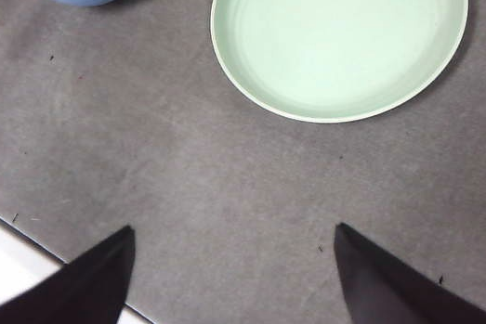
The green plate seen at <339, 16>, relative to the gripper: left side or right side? right
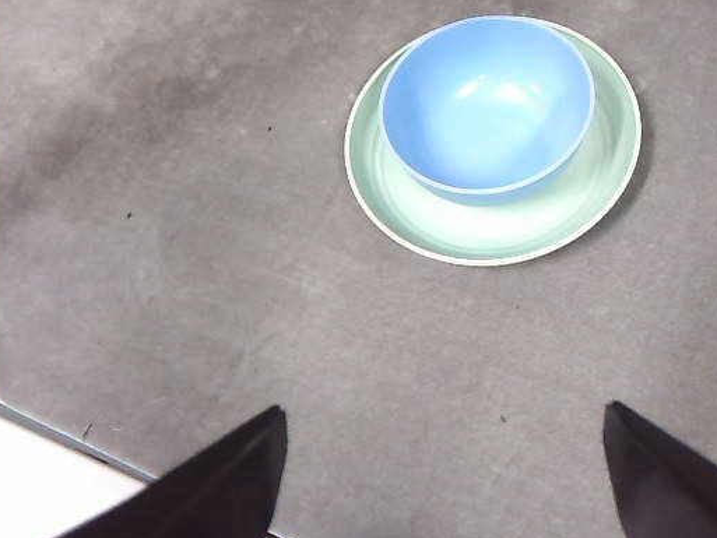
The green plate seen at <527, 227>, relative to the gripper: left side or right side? right
